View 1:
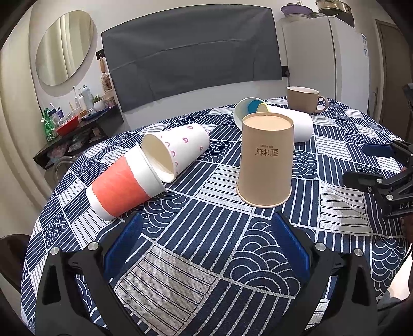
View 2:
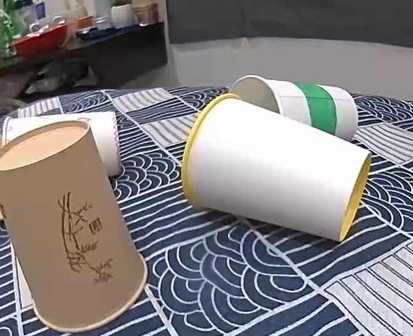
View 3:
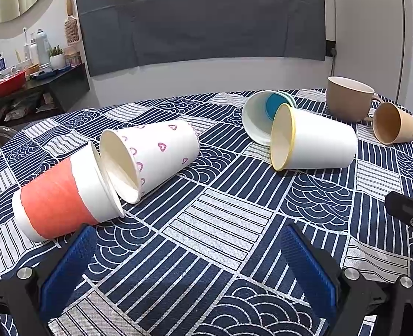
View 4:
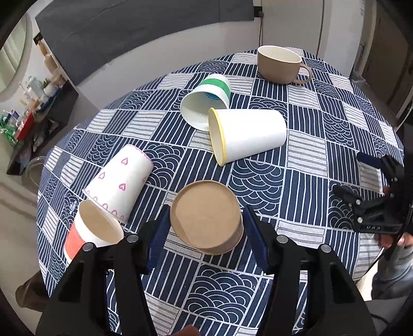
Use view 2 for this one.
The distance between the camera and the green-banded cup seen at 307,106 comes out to 0.268 meters.
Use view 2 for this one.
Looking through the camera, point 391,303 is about 0.162 meters away.
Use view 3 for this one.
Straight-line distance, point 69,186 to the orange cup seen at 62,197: 0.012 meters.
